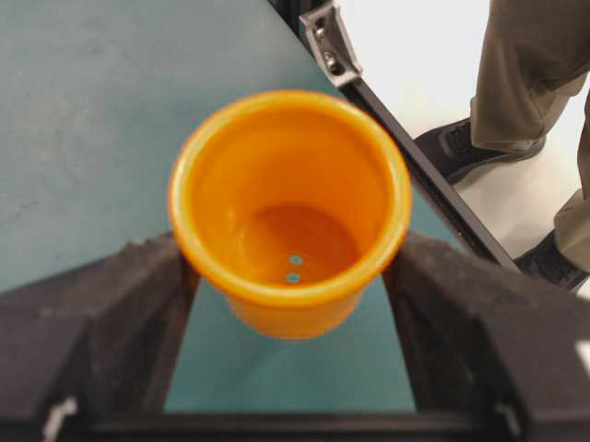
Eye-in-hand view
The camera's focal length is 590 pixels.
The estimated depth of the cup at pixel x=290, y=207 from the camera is 15.8 cm.
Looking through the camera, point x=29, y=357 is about 9.0 cm away.
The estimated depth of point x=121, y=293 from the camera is 11.0 cm.
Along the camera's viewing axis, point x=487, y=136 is 100.2 cm out.
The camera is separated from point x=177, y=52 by 26.0 cm.
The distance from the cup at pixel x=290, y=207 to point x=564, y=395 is 8.9 cm.
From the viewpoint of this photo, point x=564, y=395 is 8.2 cm away.
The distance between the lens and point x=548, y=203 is 121.8 cm.
